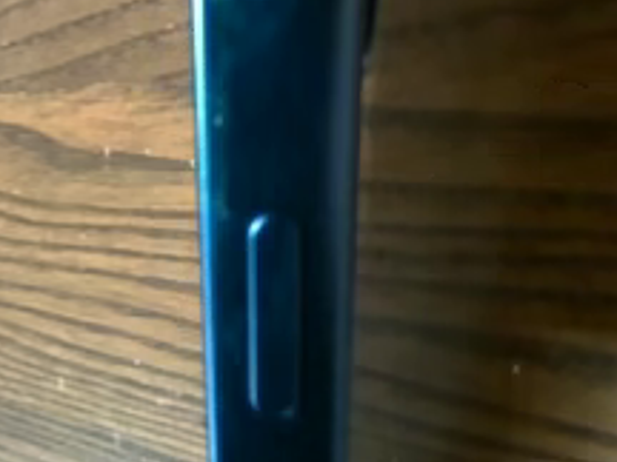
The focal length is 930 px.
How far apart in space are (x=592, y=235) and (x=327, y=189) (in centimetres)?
6.7

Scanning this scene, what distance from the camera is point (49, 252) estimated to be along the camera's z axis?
0.665 feet

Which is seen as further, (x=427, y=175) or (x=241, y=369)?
(x=427, y=175)

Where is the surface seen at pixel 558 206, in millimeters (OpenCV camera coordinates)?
(33, -3, 123)

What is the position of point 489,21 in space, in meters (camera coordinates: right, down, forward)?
(0.024, -0.027, 0.125)

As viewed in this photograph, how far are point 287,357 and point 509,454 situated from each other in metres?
0.08

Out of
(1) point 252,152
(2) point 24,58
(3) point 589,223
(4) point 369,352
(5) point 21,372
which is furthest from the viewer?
(5) point 21,372

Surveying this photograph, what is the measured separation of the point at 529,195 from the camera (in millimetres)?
125

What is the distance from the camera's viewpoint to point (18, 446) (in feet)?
0.75

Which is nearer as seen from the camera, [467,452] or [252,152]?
[252,152]

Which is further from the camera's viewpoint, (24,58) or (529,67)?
(24,58)

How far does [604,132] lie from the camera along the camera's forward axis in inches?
4.61

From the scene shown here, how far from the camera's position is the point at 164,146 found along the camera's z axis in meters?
0.17

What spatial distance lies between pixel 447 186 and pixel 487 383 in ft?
0.10

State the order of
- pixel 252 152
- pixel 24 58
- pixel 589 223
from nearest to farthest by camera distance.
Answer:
pixel 252 152
pixel 589 223
pixel 24 58

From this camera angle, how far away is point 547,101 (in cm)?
12.1

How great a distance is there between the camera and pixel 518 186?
0.13m

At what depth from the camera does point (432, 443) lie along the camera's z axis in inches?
5.62

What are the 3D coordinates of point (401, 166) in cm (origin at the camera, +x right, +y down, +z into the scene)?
(1.4, -0.9, 13.8)

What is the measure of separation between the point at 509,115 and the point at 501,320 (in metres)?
0.03

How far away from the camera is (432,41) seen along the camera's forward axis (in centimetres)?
13.1
